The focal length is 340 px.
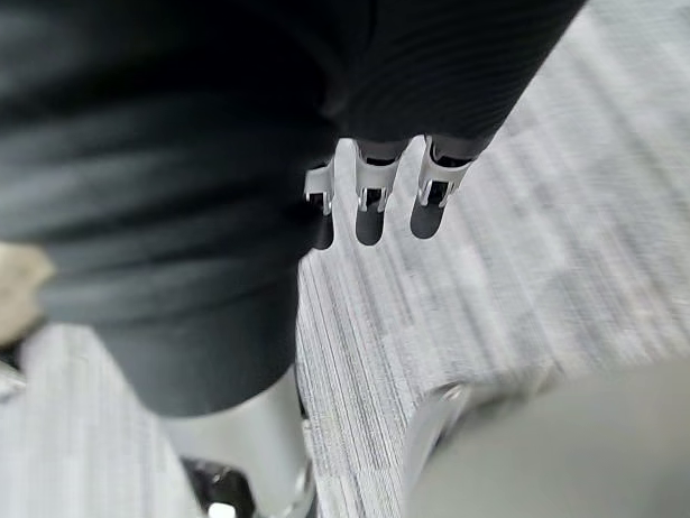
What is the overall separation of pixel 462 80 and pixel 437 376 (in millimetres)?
549

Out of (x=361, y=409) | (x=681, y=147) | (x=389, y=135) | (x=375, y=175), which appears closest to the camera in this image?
(x=389, y=135)

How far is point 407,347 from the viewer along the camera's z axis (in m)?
0.592

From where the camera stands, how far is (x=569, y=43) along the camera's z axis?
1.785 ft

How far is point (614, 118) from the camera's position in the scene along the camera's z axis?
495 millimetres

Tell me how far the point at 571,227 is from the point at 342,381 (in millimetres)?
467

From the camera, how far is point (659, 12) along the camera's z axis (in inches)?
19.17

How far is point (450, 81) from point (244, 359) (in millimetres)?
72

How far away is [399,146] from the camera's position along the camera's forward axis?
5.22 inches

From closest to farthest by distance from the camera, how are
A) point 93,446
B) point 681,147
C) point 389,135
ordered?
point 389,135 < point 681,147 < point 93,446

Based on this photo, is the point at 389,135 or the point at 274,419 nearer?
the point at 274,419

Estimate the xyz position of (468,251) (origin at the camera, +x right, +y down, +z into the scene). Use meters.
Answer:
(0.207, -0.012, 0.565)

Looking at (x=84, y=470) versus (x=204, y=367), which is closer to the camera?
(x=204, y=367)

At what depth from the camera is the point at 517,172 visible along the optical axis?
1.799ft

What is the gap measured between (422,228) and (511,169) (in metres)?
0.455

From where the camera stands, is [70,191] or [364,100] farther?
[364,100]

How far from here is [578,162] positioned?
1.665ft

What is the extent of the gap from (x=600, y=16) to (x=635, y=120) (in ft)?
0.616

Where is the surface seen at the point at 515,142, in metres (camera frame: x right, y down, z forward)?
(0.279, -0.189, 0.558)

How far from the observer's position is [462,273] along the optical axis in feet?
1.849

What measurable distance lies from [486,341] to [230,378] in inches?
20.87

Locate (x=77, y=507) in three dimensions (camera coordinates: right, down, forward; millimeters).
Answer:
(-734, 684, 873)

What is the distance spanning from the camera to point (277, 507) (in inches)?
2.79
